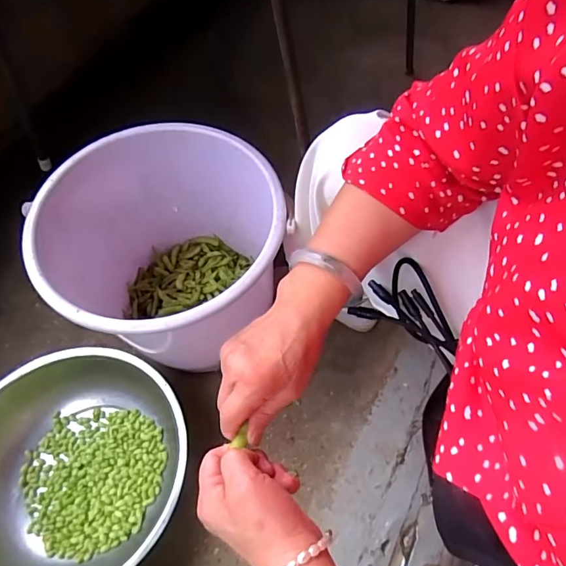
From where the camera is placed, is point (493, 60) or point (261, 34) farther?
point (261, 34)

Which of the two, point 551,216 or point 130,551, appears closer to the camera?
point 551,216

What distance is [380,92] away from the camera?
1.12 meters

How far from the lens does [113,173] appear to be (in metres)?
0.70

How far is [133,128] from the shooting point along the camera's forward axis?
0.68 meters

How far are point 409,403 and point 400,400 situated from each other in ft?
0.06

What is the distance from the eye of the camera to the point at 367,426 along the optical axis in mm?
748

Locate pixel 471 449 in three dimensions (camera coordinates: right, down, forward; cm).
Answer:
(12.5, 11.1, 27.6)

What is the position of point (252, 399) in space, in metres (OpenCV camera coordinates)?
(-0.021, 0.086, 0.318)

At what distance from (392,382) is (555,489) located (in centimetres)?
60.4

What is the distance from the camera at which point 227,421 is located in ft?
1.09

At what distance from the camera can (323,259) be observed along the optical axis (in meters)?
0.35

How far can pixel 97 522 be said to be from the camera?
2.268ft

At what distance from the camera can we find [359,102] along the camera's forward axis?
1.14 metres

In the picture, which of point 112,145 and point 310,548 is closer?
point 310,548

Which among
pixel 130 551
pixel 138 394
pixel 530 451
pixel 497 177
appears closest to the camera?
pixel 530 451

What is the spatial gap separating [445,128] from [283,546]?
30.4cm

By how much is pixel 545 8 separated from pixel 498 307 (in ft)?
0.46

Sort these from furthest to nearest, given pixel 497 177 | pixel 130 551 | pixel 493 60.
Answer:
pixel 130 551 > pixel 497 177 > pixel 493 60

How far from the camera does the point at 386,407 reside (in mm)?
757

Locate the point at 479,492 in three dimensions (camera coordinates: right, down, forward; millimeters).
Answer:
(123, 131, 259)

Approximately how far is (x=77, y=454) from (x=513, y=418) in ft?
2.46

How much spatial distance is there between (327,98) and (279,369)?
3.151 feet
